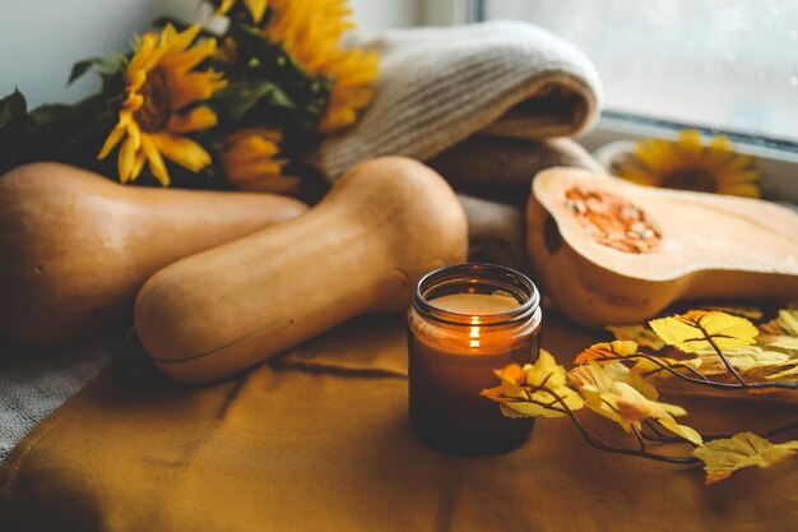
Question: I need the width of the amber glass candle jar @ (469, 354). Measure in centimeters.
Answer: 6.9cm

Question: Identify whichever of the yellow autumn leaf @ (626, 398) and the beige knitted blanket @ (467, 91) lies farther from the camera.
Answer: the beige knitted blanket

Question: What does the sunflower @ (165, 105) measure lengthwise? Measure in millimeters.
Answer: 108mm

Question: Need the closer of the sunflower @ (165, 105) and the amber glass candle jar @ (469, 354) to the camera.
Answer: the amber glass candle jar

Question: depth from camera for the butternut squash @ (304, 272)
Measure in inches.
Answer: 26.2in

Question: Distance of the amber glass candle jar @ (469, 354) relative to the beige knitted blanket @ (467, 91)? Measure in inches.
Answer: 9.8in

